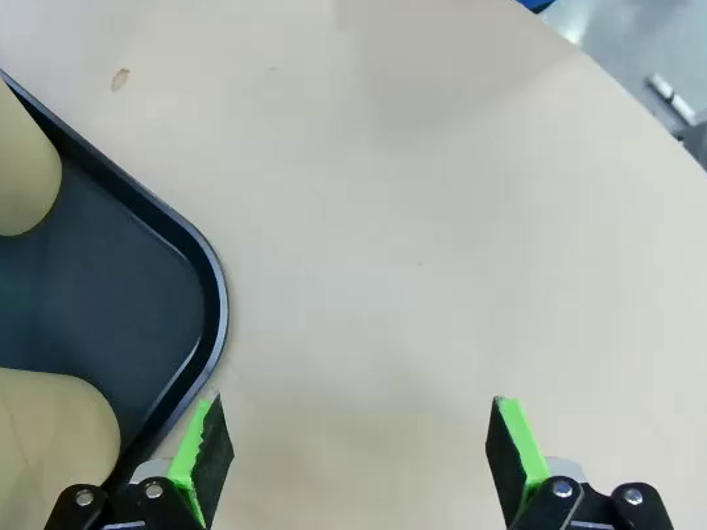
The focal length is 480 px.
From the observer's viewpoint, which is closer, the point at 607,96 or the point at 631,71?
the point at 607,96

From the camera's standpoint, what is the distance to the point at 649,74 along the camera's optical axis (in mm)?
1518

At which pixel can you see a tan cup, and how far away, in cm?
(4, 456), 10.5 cm

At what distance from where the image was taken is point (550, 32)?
0.313 m

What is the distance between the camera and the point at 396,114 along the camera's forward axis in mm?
278

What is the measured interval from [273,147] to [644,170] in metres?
0.259

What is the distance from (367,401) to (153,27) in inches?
10.52

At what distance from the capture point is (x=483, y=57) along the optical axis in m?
0.297

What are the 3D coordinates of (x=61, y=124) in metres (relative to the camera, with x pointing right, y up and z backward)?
(-0.170, 0.083, -0.237)

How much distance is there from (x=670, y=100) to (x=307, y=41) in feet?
5.974

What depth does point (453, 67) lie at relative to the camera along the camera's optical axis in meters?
0.291

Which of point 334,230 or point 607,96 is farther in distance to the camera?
point 607,96

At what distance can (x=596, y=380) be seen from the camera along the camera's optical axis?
0.874 ft

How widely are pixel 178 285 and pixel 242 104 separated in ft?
0.364

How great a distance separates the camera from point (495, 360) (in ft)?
0.851

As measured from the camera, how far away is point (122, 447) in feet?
0.725

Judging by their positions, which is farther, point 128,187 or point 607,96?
point 607,96

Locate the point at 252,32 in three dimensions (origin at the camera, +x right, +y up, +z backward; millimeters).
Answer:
(-64, 148, -277)
